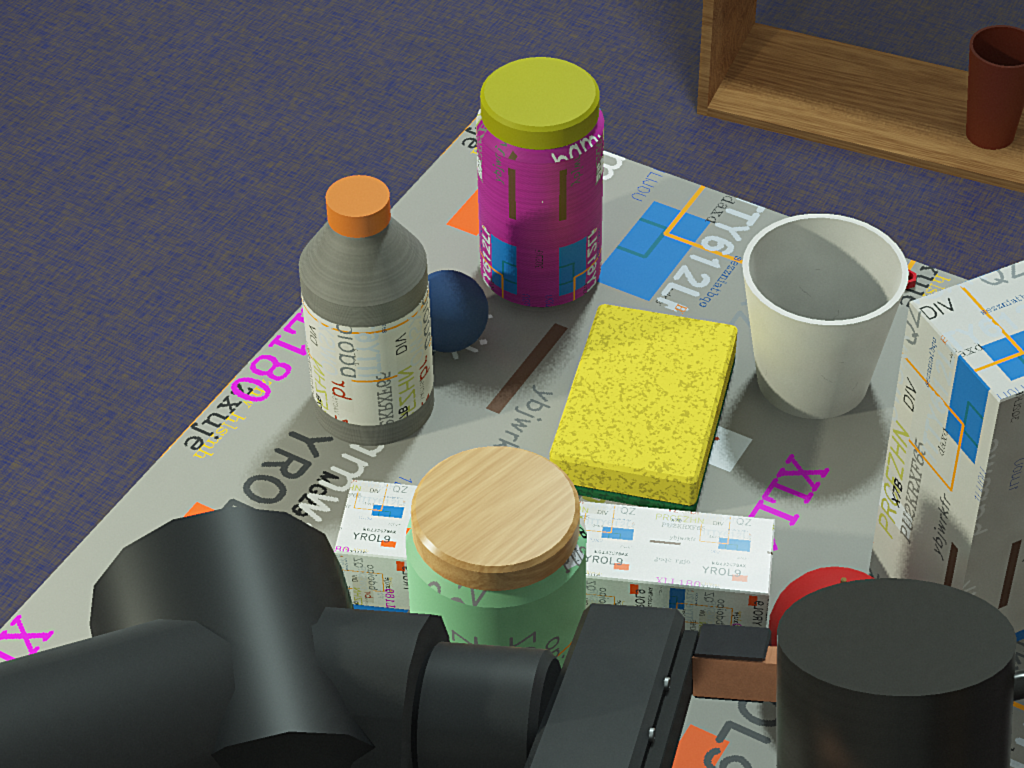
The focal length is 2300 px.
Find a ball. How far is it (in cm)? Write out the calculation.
Pixel: (455, 310)
Endpoints: (457, 271), (461, 349)
Apparent span = √((461 - 457)² + (349 - 271)²) = 78 px
Physical span ≈ 4.0 cm
Distance from the camera = focal length · physical span / apparent span = 2300 · 4.0 / 78 = 117.9 cm
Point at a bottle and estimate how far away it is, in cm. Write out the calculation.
Pixel: (367, 318)
Endpoints: (304, 315), (429, 305)
Apparent span = √((429 - 304)² + (315 - 305)²) = 125 px
Physical span ≈ 6.0 cm
Distance from the camera = focal length · physical span / apparent span = 2300 · 6.0 / 125 = 110.4 cm
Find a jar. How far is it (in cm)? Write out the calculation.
Pixel: (540, 181)
Endpoints: (540, 57), (540, 306)
Apparent span = 306 - 57 = 249 px
Physical span ≈ 13.2 cm
Distance from the camera = focal length · physical span / apparent span = 2300 · 13.2 / 249 = 121.9 cm
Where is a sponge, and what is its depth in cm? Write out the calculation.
Pixel: (645, 407)
Endpoints: (571, 387), (717, 426)
Apparent span = √((717 - 571)² + (426 - 387)²) = 151 px
Physical span ≈ 7.6 cm
Distance from the camera = focal length · physical span / apparent span = 2300 · 7.6 / 151 = 115.8 cm
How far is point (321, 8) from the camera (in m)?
2.566
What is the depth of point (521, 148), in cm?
114.7
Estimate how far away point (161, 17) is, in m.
2.558
